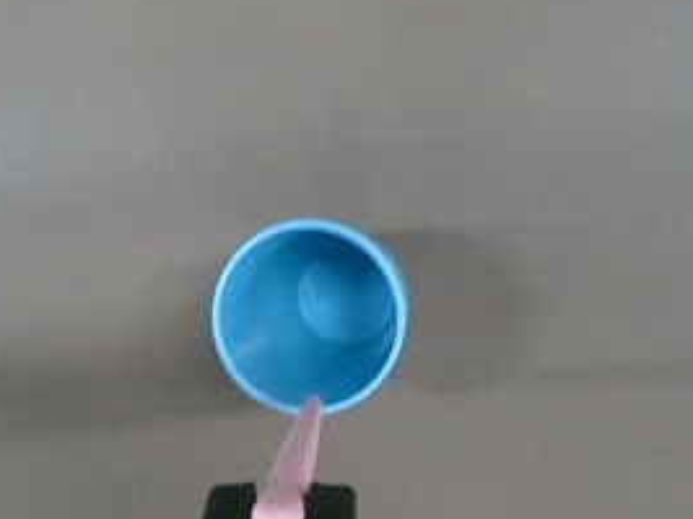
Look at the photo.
| the chopstick at pixel (x=286, y=465) depth from viewpoint | 17 cm |
| spatial distance the blue cup at pixel (x=307, y=312) to the chopstick at pixel (x=286, y=465) | 32 cm |
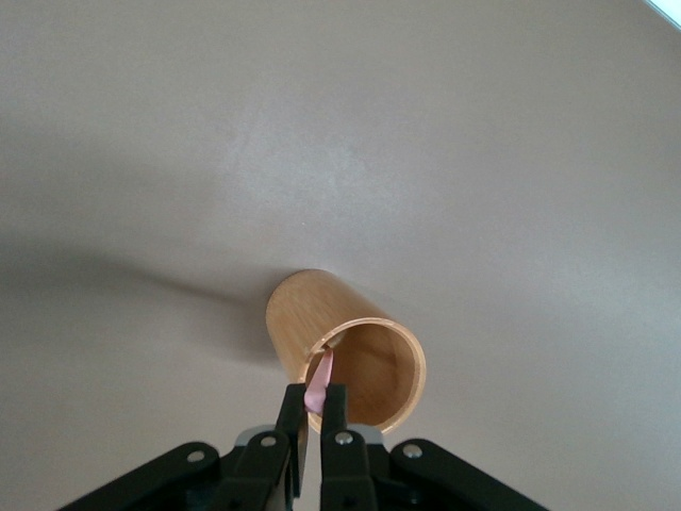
| the pale pink chopstick at pixel (x=318, y=385) depth from viewpoint | 16 cm |
| spatial distance the orange-brown cup at pixel (x=346, y=357) to the spot at (x=291, y=475) | 21 cm |
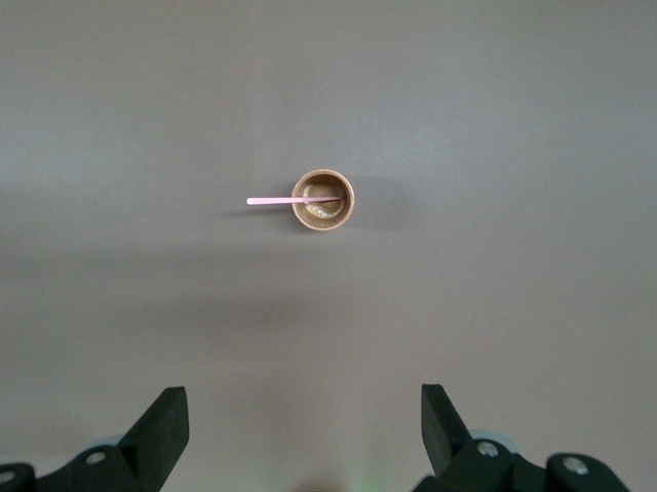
| the spot at (x=356, y=18) depth from viewpoint | 60 cm |
| spatial distance the orange-brown cup at pixel (x=323, y=201) to the spot at (x=356, y=18) | 28 cm |
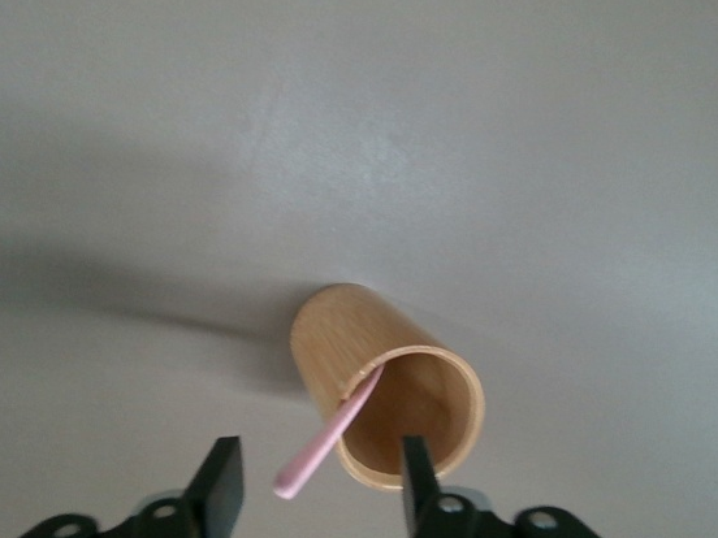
| the spot at (x=177, y=179) depth from viewpoint | 31 cm |
| spatial distance the orange cup at pixel (x=363, y=355) to the spot at (x=570, y=373) | 26 cm |
